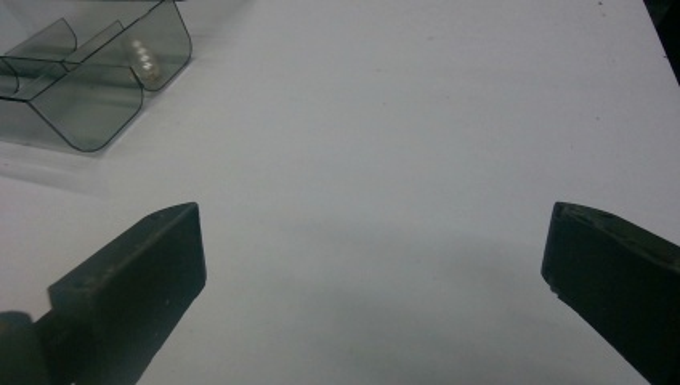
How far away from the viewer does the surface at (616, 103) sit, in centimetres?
19.6 cm
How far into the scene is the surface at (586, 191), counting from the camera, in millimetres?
161 mm
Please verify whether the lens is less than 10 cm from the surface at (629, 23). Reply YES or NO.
NO
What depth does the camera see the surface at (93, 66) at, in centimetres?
19.7 cm
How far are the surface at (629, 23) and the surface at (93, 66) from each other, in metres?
0.352 m
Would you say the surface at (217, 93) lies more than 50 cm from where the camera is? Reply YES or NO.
NO
